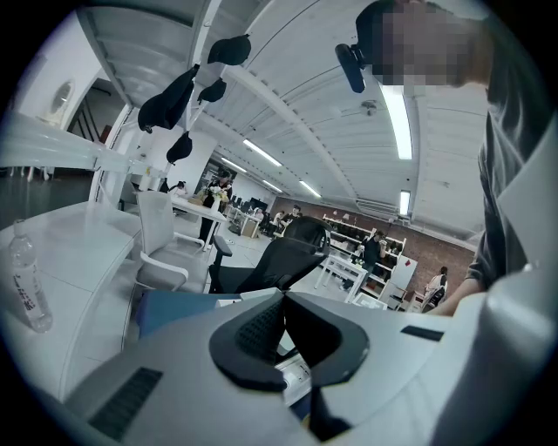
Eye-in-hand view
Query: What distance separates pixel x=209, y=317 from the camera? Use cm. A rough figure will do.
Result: 6
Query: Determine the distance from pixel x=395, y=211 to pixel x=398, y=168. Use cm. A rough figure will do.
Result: 179
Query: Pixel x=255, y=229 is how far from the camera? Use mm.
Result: 4622
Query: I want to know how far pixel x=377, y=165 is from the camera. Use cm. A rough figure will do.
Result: 227
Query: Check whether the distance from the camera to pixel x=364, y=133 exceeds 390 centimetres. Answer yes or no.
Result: No.
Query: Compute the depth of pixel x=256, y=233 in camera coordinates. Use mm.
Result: 4772
